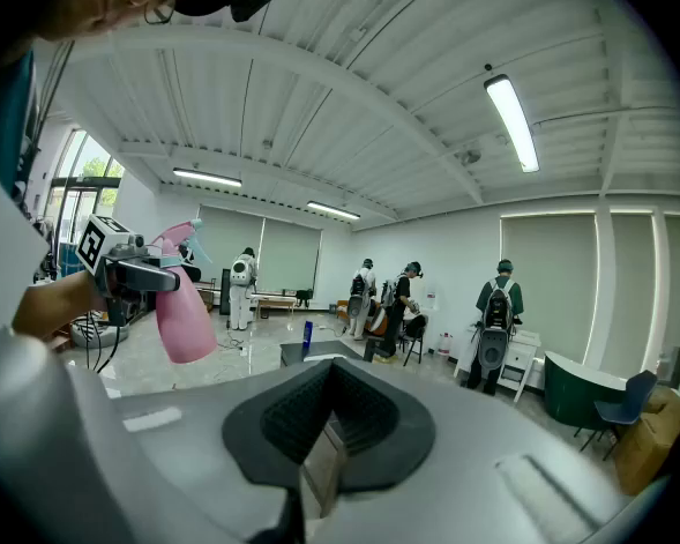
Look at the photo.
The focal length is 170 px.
### Would you say the spray bottle located at (184, 314) or pixel (226, 203) is farther from the camera?
Pixel (226, 203), I'd say.

### Please determine whether pixel (274, 252) is closer to the camera than pixel (488, 258). (Y/N)
N.

### How far does the camera sit from pixel (363, 200)?
About 3.54 m.

### If I'm looking through this camera, how far away is pixel (402, 327)?
About 3.13 m.

### Now find how far pixel (363, 200) is from the spray bottle located at (184, 314).
I'd say 3.77 m.

### Of the two, pixel (335, 131) and pixel (440, 300), which is closest to the camera?
Pixel (335, 131), I think.

### Please estimate how far pixel (488, 258) lies from pixel (226, 203).
~5.92 m

